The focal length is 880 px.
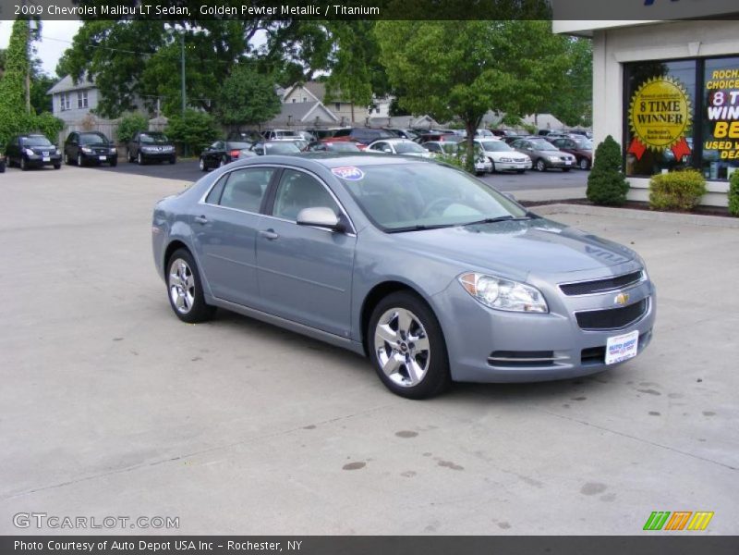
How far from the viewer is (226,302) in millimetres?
7617

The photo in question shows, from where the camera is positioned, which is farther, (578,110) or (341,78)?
(578,110)

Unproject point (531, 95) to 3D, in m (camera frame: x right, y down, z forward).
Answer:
(4.11, -4.60, 22.34)

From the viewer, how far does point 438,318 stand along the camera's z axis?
5.68 meters

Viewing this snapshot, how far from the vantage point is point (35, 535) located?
406cm

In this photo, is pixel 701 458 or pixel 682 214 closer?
pixel 701 458

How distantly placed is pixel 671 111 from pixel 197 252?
11.8 m

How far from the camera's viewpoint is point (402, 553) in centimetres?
384

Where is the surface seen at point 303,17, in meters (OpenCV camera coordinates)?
(-3.86, -15.19, 51.50)

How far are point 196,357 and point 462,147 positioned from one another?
576 inches

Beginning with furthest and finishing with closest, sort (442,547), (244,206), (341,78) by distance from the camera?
(341,78)
(244,206)
(442,547)

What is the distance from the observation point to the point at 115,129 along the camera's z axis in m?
50.8

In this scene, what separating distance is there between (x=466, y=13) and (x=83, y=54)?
36.1 m

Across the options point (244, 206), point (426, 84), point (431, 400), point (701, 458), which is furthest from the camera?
point (426, 84)

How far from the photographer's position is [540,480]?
15.0ft

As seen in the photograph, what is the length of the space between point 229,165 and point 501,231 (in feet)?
9.05

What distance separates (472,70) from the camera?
22359 mm

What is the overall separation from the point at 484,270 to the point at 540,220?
5.26ft

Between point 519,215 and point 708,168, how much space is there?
1060 cm

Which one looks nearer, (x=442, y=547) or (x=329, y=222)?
(x=442, y=547)

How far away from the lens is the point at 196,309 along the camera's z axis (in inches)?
317

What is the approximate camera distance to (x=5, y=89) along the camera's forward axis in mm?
47250

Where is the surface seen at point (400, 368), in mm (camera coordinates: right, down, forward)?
(210, 618, 5984)
